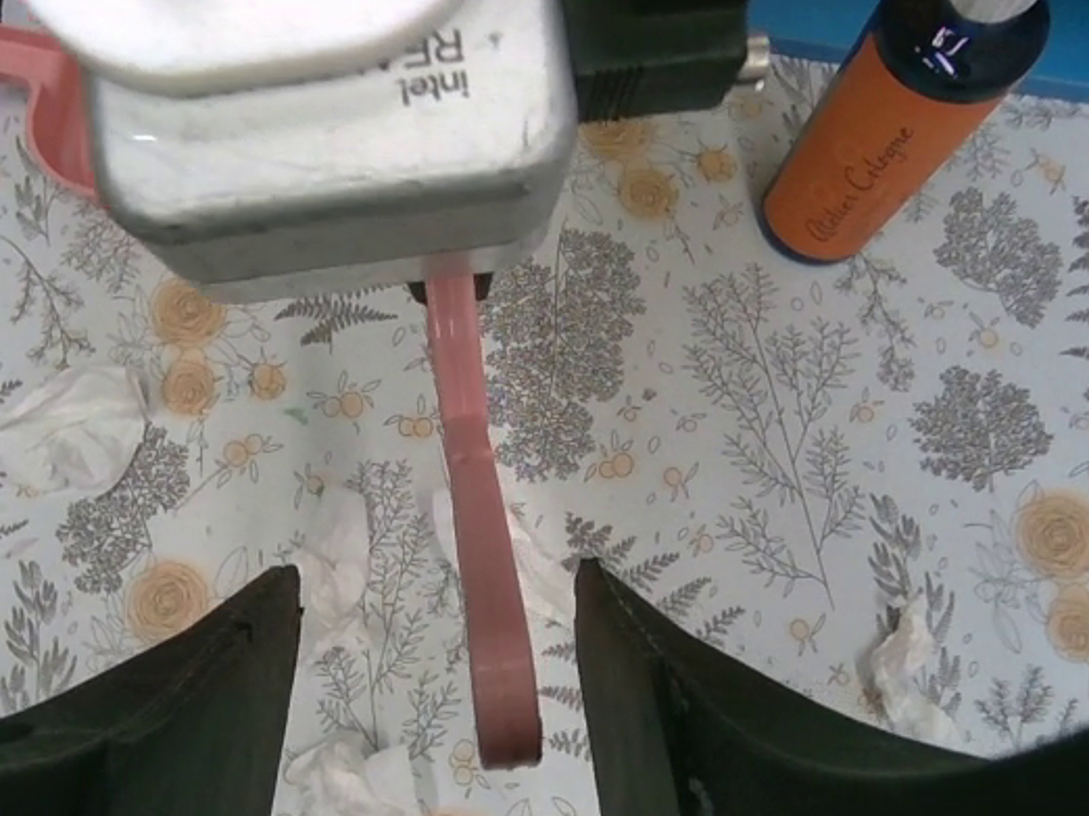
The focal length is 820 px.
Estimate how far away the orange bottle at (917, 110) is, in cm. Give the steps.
Real span: about 5.4 cm
Endpoints: (850, 53), (960, 146)
Apparent span = sqrt((960 - 850)^2 + (146 - 53)^2) = 144 px
Distance = focal length * real span / apparent span = 820 * 5.4 / 144 = 30.8 cm
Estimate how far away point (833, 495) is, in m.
0.378
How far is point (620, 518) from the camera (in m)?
0.381
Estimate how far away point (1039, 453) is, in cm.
37.8
